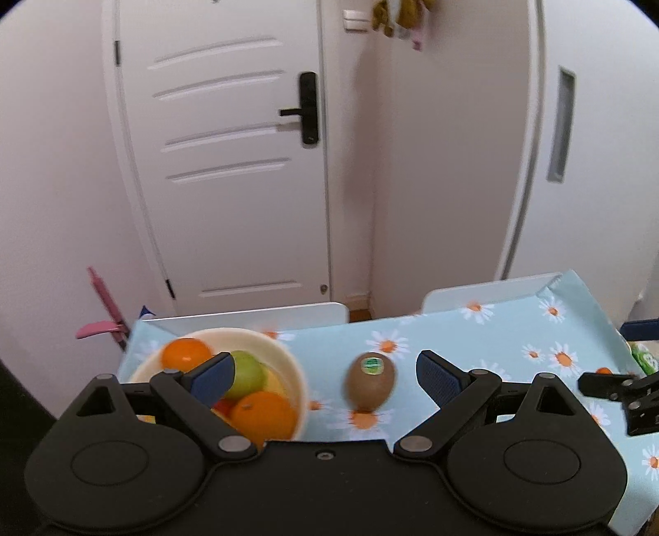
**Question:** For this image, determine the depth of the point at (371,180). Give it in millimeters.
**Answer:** 1161

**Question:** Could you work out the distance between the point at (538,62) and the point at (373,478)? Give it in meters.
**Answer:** 0.521

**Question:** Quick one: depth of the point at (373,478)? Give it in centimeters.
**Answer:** 5.1

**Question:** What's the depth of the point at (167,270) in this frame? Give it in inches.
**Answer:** 49.8

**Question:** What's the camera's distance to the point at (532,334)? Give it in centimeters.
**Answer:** 35.5

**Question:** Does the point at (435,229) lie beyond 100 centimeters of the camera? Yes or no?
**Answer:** No.

